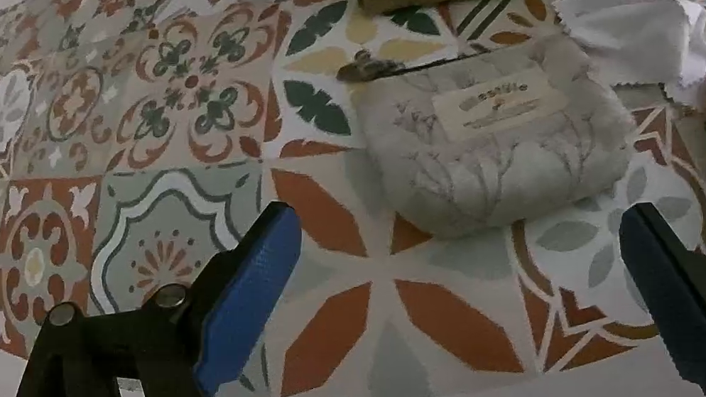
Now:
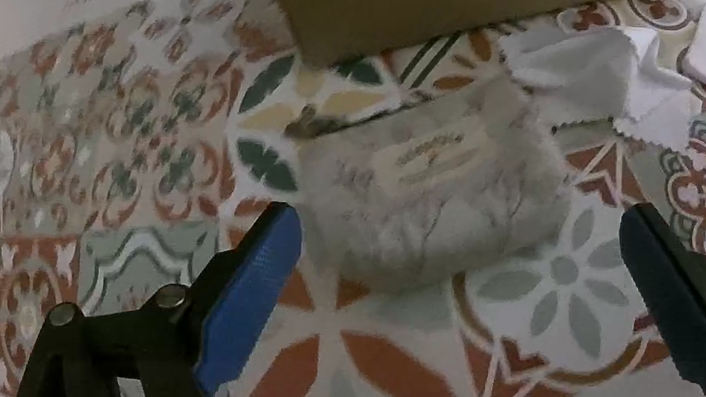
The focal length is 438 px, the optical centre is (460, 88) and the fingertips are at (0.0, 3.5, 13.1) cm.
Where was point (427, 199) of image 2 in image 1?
[497, 142]
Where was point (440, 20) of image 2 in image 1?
out of view
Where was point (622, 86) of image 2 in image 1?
[676, 53]
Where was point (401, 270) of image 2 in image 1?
[472, 210]
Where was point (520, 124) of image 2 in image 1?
[584, 77]
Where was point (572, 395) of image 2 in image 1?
[627, 348]
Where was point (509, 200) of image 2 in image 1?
[580, 145]
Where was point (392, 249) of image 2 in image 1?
[467, 186]
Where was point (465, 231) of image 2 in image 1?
[540, 172]
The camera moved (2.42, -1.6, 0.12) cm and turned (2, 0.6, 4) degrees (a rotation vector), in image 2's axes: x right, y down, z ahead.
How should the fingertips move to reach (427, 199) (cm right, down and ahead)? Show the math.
Same point in image 1: (497, 142)
Lens distortion: small
With the camera's turn undone = (497, 142) rotated by (-2, -0.6, -4) degrees = (497, 155)
Shift in x = 497 - 427 = 70 px
Pixels from centre = 497 - 460 = 37 px
Depth = (focal length * move right - pixels from centre * move ahead) / shift = (438 * 2.42 - 37 * 0.12) / 70 = (1059.96 - 4.44) / 70 = 1055.52 / 70 = 15.1 cm
Right of the camera = (x - centre x) * depth / focal length = (427 - 460) * 15.1 / 438 = -1.1 cm
Down from the camera = (y - centre y) * depth / focal length = (199 - 88) * 15.1 / 438 = 3.8 cm
From the fingertips = (right, down, depth) - fingertips = (-1.1, 3.8, 15.1) - (0.0, 3.5, 13.1) = (-1.1, 0.3, 2.0) cm
Between the fingers? no
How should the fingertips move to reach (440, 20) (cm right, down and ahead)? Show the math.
Same point in image 1: out of view, so can't triangulate
Depth by eye ≈ 21.7 cm
Right of the camera = (x - centre x) * depth / focal length = (440 - 460) * 21.7 / 438 = -1.0 cm
Down from the camera = (y - centre y) * depth / focal length = (20 - 88) * 21.7 / 438 = -3.4 cm
From the fingertips = (right, down, depth) - fingertips = (-1.0, -3.4, 21.7) - (0.0, 3.5, 13.1) = (-1.0, -6.9, 8.6) cm
Between the fingers? no
